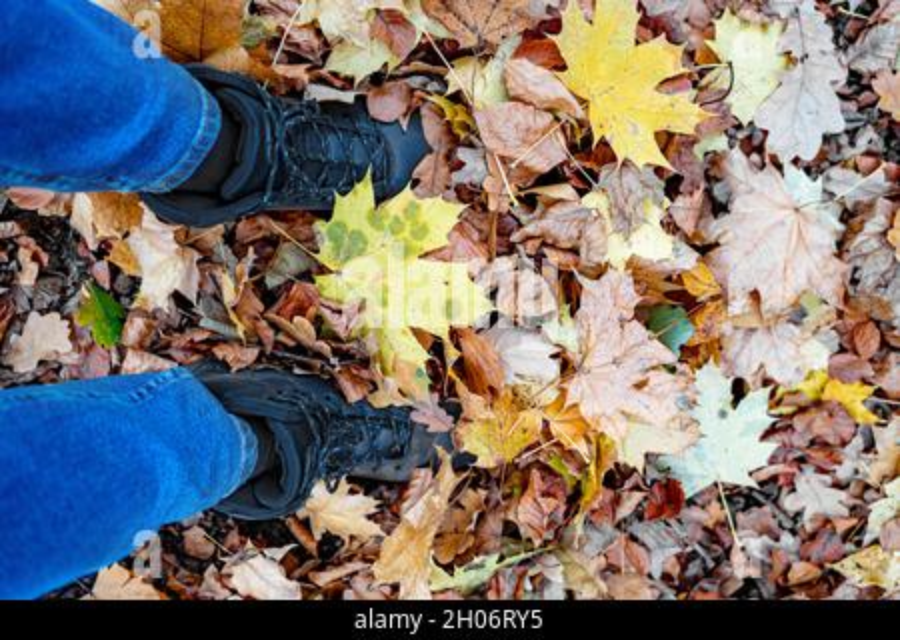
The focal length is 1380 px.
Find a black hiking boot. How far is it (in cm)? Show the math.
Position in the image: (287, 155)
Opposite edges: (143, 195), (425, 139)
Size in the image = √((425 − 143)² + (195 − 139)²) = 288 px
Actual size ≈ 26.1 cm
Distance = focal length × actual size / size in the image = 1380 × 26.1 / 288 = 125.1 cm
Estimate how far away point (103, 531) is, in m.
1.02
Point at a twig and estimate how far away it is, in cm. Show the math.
Position in the image: (471, 107)
Opposite edges: (427, 33), (517, 203)
Size in the image = √((517 − 427)² + (203 − 33)²) = 192 px
Actual size ≈ 19.2 cm
Distance = focal length × actual size / size in the image = 1380 × 19.2 / 192 = 138.0 cm
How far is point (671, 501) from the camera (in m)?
1.49
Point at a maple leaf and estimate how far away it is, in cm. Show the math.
Position in the image: (397, 275)
Opposite edges: (359, 185), (427, 395)
Size in the image = √((427 − 359)² + (395 − 185)²) = 221 px
Actual size ≈ 21.7 cm
Distance = focal length × actual size / size in the image = 1380 × 21.7 / 221 = 135.5 cm
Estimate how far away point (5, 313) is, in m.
1.52
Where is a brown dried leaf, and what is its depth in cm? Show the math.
Position in the image: (523, 135)
Opposite edges: (477, 111), (565, 159)
Size in the image = √((565 − 477)² + (159 − 111)²) = 100 px
Actual size ≈ 9.9 cm
Distance = focal length × actual size / size in the image = 1380 × 9.9 / 100 = 136.6 cm
